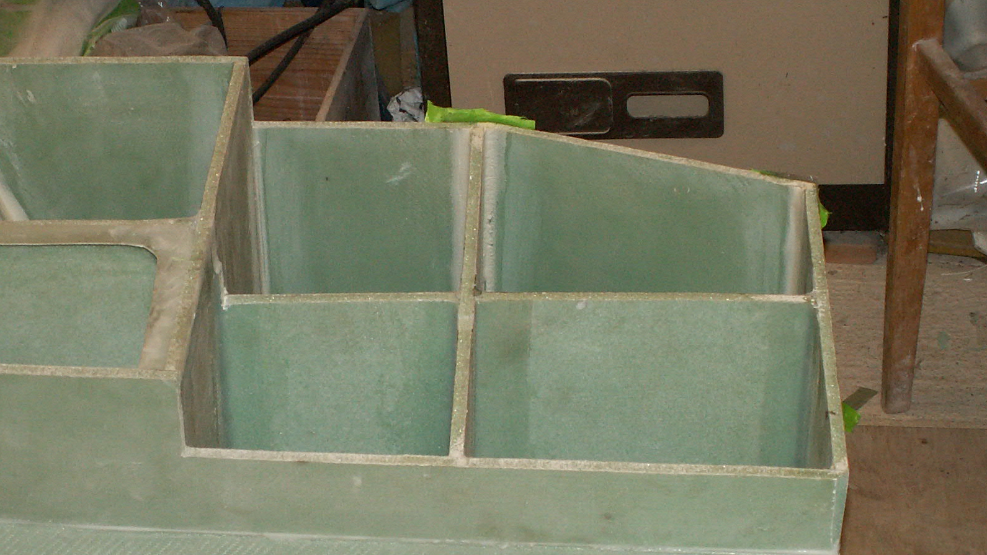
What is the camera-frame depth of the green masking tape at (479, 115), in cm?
204.5
